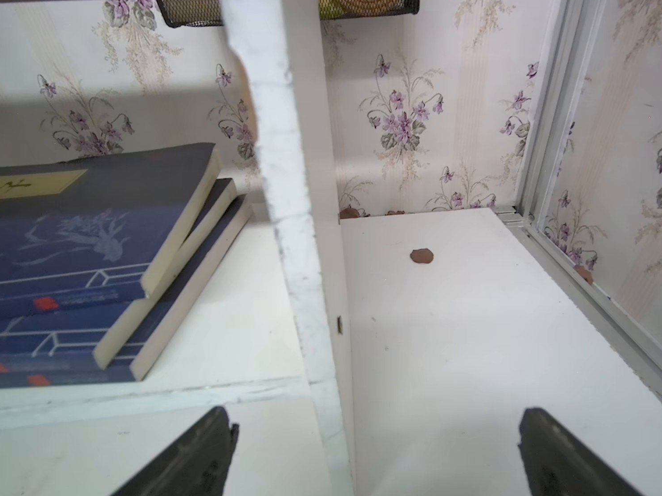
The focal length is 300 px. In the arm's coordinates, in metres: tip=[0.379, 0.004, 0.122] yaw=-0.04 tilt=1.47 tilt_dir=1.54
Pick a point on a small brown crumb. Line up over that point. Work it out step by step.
Small brown crumb: pixel (421, 256)
Going straight down, the gripper lands: below the image
Offset right in the image ≈ 0.057 m
Offset up in the image ≈ 0.267 m
Image right, in the arm's axes = (cos(yaw), sin(yaw)) = (cos(-0.04), sin(-0.04)) = (0.999, -0.040)
Image up, in the arm's axes = (-sin(yaw), cos(yaw)) = (0.040, 0.999)
Move = offset right · image right + offset up · image up = 0.057 · (0.999, -0.040) + 0.267 · (0.040, 0.999) = (0.068, 0.264) m
Target = tip + move = (0.379, 0.004) + (0.068, 0.264) = (0.447, 0.268) m
Distance to move = √(0.068² + 0.264²) = 0.273 m
Lined up to begin with (within 0.02 m)? 0.273 ≥ 0.02, so no
